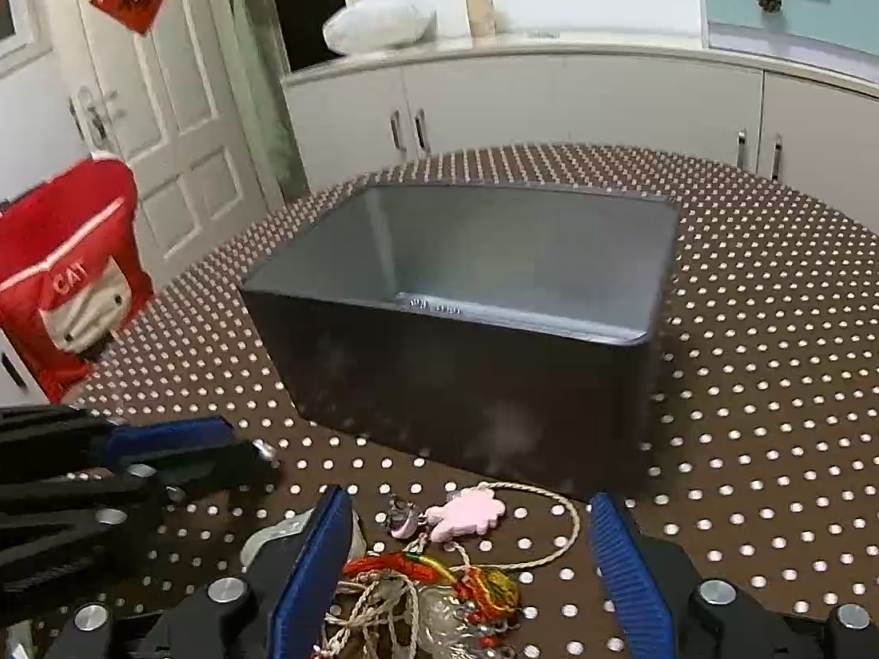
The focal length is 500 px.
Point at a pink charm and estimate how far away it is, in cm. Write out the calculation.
Position in the image: (468, 513)
Opposite edges: (427, 521), (504, 505)
Span in pixels = sqrt((504 - 427)^2 + (521 - 505)^2) = 79 px
Actual span: about 2.5 cm
Depth = focal length * actual span / span in pixels = 500 * 2.5 / 79 = 15.8 cm
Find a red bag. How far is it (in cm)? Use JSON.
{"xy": [55, 275], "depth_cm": 68.2}
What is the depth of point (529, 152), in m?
0.423
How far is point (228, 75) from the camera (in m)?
1.731
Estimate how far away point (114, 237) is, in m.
0.752
